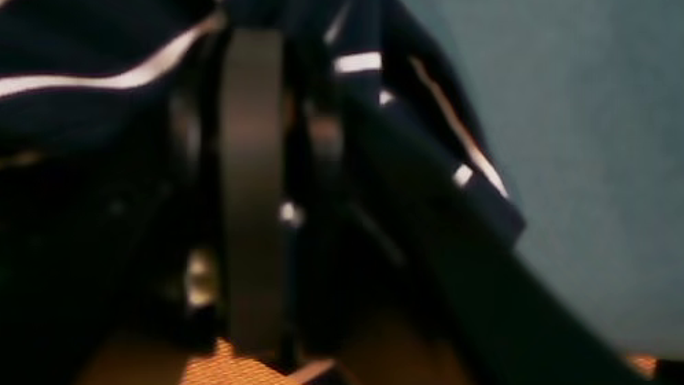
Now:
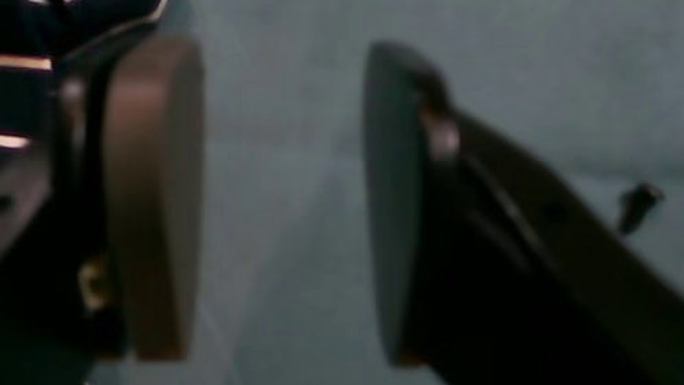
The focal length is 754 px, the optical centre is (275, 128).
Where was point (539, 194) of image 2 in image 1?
on the gripper
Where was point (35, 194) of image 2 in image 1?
on the gripper
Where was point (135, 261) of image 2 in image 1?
on the gripper
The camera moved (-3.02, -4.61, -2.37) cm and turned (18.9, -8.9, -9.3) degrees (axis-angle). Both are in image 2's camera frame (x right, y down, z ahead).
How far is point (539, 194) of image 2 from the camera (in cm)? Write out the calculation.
Same point in image 1: it moves with the camera, so can't triangulate
Depth ≈ 8.0 cm
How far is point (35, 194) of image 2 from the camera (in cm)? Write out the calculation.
Same point in image 1: it moves with the camera, so can't triangulate
Depth ≈ 8.2 cm
